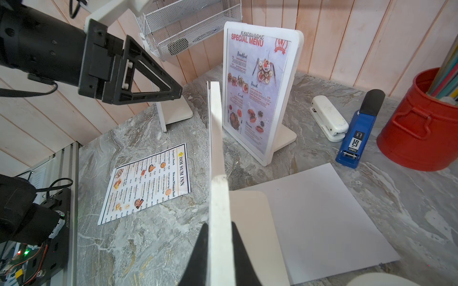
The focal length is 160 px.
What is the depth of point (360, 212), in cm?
24.4
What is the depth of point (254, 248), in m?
0.248
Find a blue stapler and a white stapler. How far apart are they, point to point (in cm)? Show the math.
Blue stapler: at (353, 143), depth ≈ 27.8 cm
White stapler: at (333, 124), depth ≈ 31.3 cm
Offset in the image plane ≈ 3.6 cm
Depth offset = 31.3 - 27.8 = 3.5 cm
Total distance = √(offset in the image plane² + depth offset²) = √(3.6² + 3.5²) = 5.0 cm
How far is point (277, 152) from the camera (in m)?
0.348
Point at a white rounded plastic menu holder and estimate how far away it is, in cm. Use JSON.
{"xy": [261, 50], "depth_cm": 24.6}
